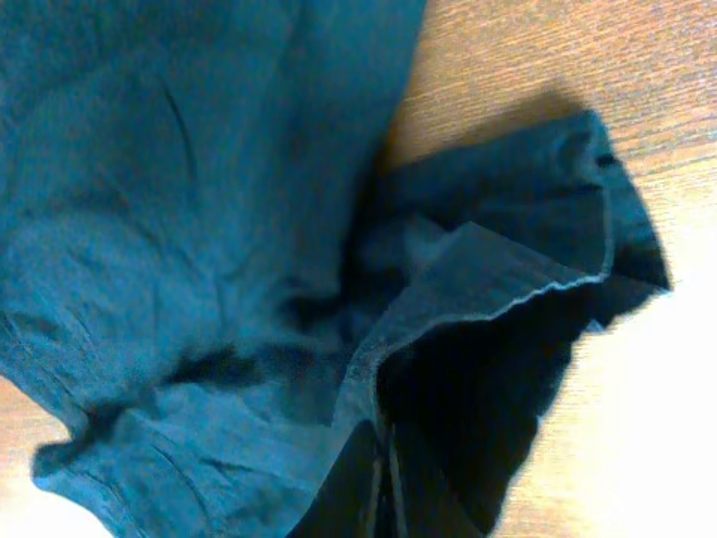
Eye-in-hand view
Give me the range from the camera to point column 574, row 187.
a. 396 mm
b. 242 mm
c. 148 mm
b
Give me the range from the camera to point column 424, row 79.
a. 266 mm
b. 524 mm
a
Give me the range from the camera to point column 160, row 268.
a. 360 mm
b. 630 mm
a
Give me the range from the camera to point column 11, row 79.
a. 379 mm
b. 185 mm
a
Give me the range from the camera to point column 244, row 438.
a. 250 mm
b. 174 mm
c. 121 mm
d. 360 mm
d
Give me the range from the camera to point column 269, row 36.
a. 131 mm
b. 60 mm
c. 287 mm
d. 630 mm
c
